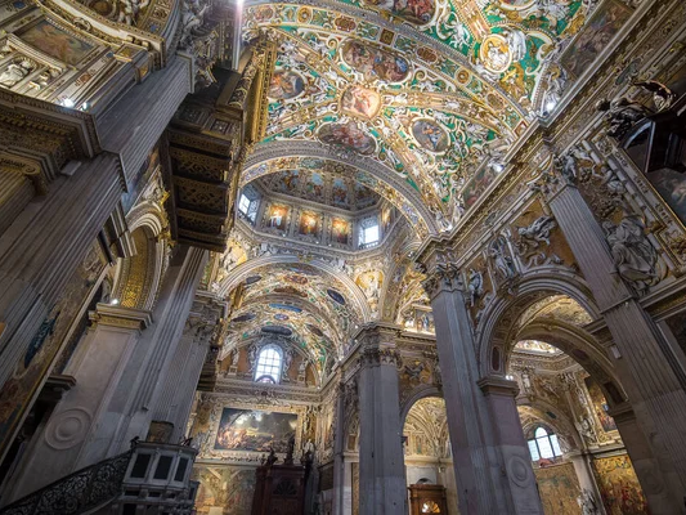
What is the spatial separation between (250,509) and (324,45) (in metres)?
22.4

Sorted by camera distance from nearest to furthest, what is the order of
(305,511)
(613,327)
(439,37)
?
(613,327) → (439,37) → (305,511)

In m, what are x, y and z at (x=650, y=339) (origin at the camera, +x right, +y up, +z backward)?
(4.40, -1.17, -4.82)

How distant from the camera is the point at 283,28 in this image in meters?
8.84

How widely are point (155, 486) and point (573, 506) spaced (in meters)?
17.1

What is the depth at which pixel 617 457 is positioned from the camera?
13044 millimetres

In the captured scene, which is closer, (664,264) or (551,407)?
(664,264)

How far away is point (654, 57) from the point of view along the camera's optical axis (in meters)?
5.51

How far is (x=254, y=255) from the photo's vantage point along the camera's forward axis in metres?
16.0

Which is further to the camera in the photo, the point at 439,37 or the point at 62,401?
the point at 439,37

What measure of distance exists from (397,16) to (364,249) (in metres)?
10.5

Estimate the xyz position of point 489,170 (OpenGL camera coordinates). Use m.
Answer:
(4.20, 2.48, -9.84)

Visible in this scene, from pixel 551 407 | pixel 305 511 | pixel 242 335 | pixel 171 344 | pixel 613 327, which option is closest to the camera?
pixel 613 327

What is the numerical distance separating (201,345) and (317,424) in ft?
44.2

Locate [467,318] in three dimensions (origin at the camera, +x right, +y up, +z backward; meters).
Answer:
(3.53, -1.72, -9.74)

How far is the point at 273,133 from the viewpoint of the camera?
1111 cm

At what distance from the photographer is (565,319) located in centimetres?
1167

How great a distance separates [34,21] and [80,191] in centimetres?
202

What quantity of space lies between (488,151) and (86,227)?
9678mm

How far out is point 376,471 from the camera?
12.1 meters

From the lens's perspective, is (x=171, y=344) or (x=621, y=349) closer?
(x=621, y=349)

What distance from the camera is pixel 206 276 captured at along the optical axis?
1239 centimetres

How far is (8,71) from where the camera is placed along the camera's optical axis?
3.34 meters
